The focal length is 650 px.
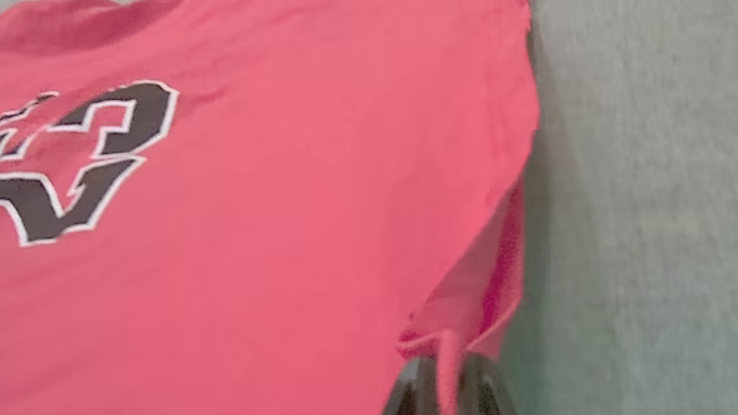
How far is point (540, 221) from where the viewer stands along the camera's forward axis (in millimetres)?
175

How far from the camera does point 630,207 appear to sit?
0.167 meters

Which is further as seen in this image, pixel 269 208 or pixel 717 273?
pixel 269 208

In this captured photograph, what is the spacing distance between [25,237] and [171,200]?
5.1 cm

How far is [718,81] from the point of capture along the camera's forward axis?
188 mm

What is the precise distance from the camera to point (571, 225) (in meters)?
0.170

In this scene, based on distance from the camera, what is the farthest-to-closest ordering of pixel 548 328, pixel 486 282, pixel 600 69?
pixel 600 69 → pixel 548 328 → pixel 486 282

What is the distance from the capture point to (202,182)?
0.216m

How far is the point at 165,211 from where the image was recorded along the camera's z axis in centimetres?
21.1

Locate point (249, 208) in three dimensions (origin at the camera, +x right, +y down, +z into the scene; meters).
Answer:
(-0.035, 0.001, 0.199)

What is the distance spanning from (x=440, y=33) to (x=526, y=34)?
3.3 cm

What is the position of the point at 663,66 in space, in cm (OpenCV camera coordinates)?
(9.2, -4.4, 20.0)

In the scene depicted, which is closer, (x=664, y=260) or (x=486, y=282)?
(x=486, y=282)

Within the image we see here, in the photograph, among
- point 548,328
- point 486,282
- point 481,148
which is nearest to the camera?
point 486,282

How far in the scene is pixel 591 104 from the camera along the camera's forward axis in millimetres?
199

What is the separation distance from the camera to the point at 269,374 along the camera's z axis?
0.154 metres

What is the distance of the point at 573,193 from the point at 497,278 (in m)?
0.050

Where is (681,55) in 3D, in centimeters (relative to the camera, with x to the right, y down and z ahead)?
(9.9, -4.8, 20.1)

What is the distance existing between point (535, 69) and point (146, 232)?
0.443 feet

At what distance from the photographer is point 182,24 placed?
11.90 inches

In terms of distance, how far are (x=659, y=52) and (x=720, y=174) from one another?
0.058m

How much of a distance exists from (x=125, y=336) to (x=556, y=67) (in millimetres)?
155
